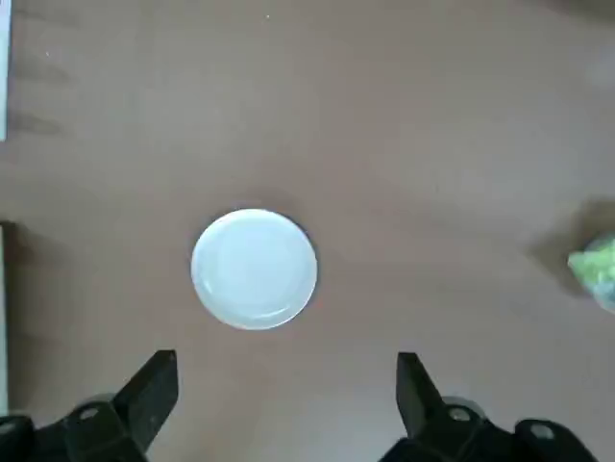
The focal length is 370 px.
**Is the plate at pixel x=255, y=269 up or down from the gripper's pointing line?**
It's down in the gripper's frame.

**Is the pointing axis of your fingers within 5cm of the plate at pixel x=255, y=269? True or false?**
false

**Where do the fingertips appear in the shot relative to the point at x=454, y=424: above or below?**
In the shot, the fingertips are above the point at x=454, y=424.

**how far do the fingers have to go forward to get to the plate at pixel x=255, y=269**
40cm or so.

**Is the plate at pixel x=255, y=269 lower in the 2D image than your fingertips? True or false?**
False.

